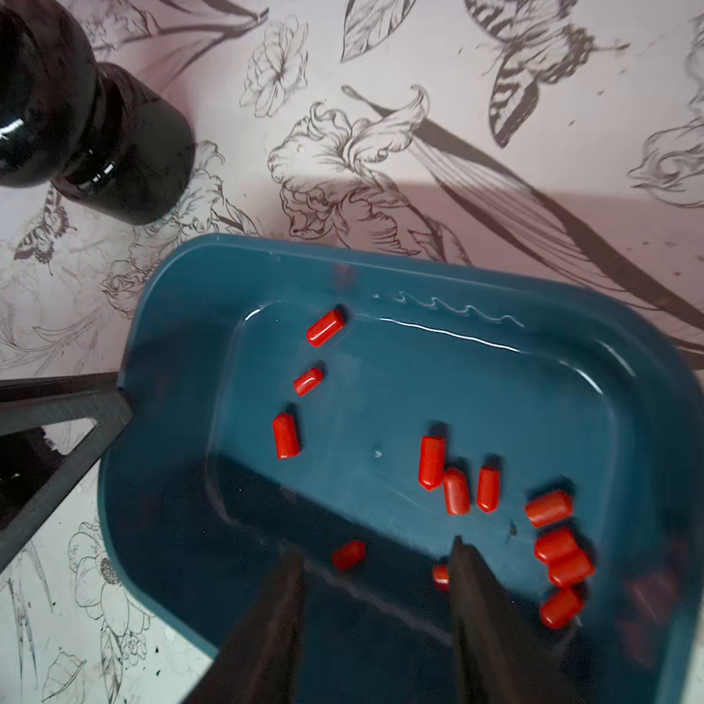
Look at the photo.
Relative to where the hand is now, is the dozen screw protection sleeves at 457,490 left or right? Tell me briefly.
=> Right, as far as I can tell.
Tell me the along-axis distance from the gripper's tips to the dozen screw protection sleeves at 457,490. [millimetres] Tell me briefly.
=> About 76 mm.
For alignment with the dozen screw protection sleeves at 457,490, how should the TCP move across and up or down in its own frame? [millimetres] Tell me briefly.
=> It's 36 mm to the right and 53 mm down.
